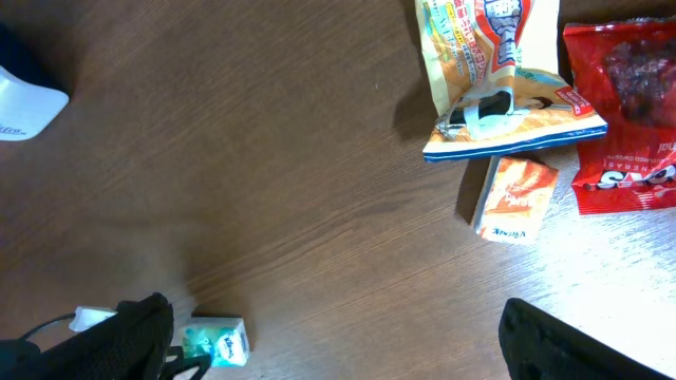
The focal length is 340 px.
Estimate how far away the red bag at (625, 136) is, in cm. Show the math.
True size ≈ 14.9 cm
Edges: (619, 22), (630, 210)
Size in the image = sqrt((630 - 619)^2 + (210 - 22)^2) = 188 px
Depth = focal length * true size / size in the image = 340 * 14.9 / 188 = 26.9 cm
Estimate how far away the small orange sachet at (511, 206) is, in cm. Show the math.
True size ≈ 7.5 cm
Edges: (501, 240), (526, 161)
Size in the image = sqrt((526 - 501)^2 + (240 - 161)^2) = 83 px
Depth = focal length * true size / size in the image = 340 * 7.5 / 83 = 30.7 cm
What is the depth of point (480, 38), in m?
0.28
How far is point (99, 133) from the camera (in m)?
0.39
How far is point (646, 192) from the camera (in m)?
0.26
